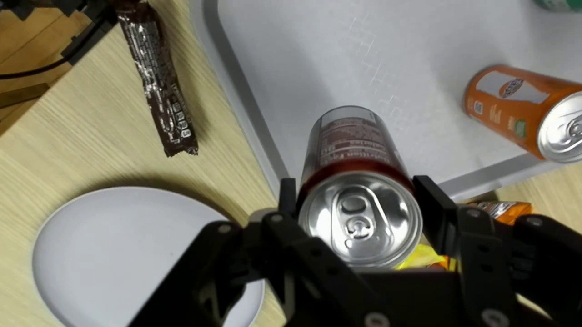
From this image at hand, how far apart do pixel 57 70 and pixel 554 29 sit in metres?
1.209

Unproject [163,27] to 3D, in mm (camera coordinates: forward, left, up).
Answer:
(288, 114, 114)

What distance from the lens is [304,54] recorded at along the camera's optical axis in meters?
0.302

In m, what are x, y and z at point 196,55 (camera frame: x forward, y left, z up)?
(0.303, 0.089, 0.096)

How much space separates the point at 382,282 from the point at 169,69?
26.7 centimetres

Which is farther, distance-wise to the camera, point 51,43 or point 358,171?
point 51,43

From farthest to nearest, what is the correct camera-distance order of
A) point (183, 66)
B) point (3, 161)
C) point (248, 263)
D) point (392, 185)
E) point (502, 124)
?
point (3, 161), point (183, 66), point (502, 124), point (392, 185), point (248, 263)

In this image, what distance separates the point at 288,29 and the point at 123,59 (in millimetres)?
152

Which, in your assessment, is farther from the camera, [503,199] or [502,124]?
[503,199]

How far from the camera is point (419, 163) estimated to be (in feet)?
1.148

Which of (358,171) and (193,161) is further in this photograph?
(193,161)

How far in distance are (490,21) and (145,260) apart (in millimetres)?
435

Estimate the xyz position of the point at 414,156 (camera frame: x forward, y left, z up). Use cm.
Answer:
(34.7, -12.6, 0.3)

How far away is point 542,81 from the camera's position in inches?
9.70

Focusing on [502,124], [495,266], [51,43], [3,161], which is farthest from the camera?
[51,43]

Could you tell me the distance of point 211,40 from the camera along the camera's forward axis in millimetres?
282

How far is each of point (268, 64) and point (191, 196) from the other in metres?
0.167

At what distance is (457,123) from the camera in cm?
33.3

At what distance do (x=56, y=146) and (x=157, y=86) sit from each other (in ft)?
0.469

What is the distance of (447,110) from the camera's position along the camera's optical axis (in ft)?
1.072

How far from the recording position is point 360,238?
14.6 cm

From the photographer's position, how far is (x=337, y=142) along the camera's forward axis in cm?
16.4

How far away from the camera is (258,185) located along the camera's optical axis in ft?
1.178
